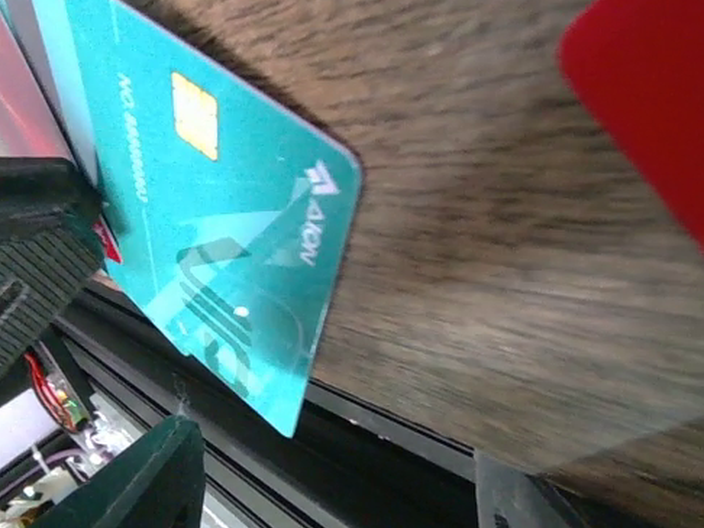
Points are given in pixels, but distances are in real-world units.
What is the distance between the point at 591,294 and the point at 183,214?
0.224 ft

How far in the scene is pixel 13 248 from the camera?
98 millimetres

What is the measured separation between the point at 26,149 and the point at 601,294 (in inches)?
5.73

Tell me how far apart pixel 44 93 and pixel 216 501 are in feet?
0.571

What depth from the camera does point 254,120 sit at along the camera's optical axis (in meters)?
0.068

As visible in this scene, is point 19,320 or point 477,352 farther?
point 19,320

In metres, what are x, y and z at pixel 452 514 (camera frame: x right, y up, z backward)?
(0.021, -0.052, -0.119)

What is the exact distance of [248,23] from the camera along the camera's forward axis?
0.203ft

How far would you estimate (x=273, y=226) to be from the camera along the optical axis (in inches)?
3.12

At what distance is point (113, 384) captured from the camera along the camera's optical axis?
26.1 cm

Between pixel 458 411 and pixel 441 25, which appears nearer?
pixel 441 25

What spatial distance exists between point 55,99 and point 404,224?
0.272ft

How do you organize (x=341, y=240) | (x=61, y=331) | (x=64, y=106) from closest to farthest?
(x=341, y=240) < (x=64, y=106) < (x=61, y=331)

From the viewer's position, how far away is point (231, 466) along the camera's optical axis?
18.2 cm

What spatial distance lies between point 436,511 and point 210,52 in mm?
102

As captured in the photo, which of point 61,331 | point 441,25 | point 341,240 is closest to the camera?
point 441,25

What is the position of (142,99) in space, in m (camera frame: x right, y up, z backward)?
(-0.031, 0.024, -0.081)

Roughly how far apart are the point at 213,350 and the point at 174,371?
0.088 metres

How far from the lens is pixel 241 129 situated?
2.78 inches

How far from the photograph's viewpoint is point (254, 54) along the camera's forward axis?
2.53 inches

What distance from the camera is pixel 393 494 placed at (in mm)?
130

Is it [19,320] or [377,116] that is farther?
[19,320]

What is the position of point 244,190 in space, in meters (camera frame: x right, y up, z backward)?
(-0.015, 0.010, -0.079)
